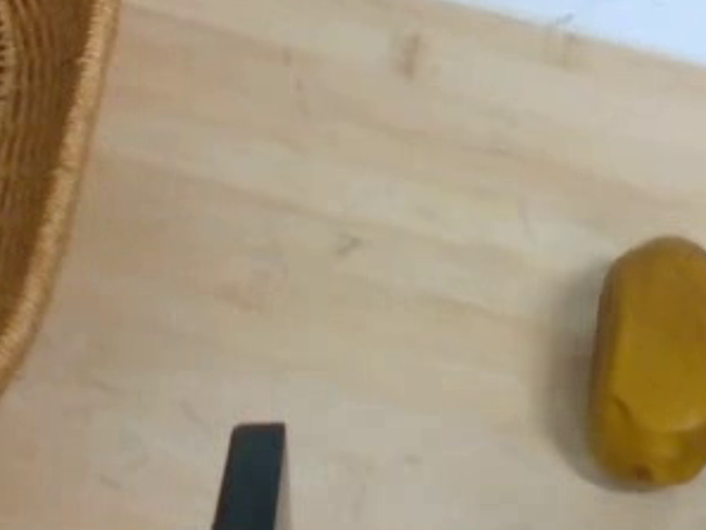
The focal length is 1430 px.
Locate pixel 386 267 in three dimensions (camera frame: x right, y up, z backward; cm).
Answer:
(1.3, -0.1, -55.5)

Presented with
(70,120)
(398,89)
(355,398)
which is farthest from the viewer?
(398,89)

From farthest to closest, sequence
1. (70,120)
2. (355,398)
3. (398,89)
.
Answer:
(398,89)
(355,398)
(70,120)

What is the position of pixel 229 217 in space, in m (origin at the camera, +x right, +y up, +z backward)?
(-0.048, 0.019, -0.559)

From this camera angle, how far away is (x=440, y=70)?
0.605m

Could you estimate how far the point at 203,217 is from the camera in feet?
1.831

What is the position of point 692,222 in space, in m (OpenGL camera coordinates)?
(0.137, 0.017, -0.580)

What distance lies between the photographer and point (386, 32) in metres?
0.613

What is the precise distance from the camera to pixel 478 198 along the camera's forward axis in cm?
57.5

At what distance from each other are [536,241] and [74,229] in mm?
179

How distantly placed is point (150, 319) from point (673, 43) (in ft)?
0.882

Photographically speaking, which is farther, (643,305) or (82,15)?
(82,15)

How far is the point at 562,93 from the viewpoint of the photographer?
0.606m

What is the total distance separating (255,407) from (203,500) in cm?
4.0

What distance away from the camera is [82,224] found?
1.809ft

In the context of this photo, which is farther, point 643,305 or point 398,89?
point 398,89

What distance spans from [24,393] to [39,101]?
12.0 cm

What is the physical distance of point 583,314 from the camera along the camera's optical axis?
553mm

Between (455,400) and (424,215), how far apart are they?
0.080 m

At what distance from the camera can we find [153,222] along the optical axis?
55.5 centimetres

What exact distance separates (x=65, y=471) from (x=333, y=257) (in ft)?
0.428

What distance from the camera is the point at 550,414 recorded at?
53.1 cm
